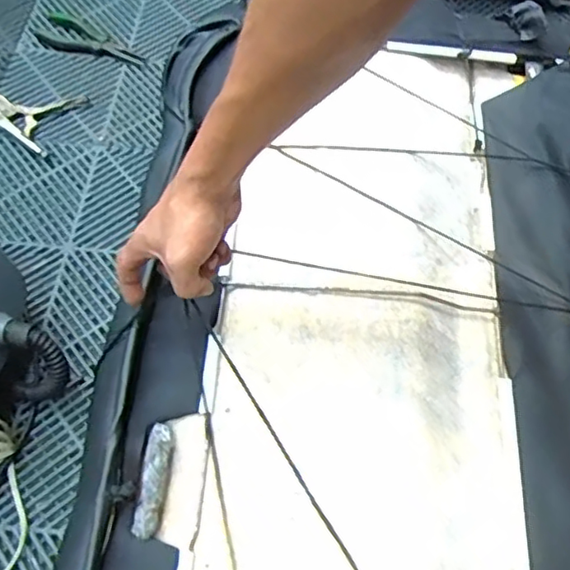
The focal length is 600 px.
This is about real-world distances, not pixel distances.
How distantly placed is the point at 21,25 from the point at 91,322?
58.2 centimetres

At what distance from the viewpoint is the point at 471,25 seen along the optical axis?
0.789 metres

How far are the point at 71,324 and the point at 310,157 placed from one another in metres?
0.424

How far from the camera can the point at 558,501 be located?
0.549m

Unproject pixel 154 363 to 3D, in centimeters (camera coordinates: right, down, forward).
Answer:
(-12.2, 7.4, 57.7)

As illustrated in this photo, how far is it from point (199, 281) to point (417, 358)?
236 mm

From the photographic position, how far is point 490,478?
0.562 m

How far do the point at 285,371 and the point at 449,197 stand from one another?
0.991 feet

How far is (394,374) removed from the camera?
0.579 m

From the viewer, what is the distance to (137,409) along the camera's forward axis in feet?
1.832

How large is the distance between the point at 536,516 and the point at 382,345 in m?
0.214

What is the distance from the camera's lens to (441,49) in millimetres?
771

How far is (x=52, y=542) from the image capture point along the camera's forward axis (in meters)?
0.746

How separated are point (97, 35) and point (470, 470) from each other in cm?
95.6

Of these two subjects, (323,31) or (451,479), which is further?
(451,479)

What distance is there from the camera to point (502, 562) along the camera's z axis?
0.528 m

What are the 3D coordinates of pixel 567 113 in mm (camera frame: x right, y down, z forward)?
(358, -217, 744)

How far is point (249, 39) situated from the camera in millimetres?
375

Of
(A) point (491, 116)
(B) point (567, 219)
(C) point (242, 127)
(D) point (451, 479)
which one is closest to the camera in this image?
(C) point (242, 127)

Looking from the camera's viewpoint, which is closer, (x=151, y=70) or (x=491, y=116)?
(x=491, y=116)

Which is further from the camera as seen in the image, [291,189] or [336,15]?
[291,189]

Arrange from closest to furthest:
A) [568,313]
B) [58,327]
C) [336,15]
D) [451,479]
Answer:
[336,15]
[451,479]
[568,313]
[58,327]

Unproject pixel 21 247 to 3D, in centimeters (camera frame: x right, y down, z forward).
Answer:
(-38.5, -5.5, 92.1)
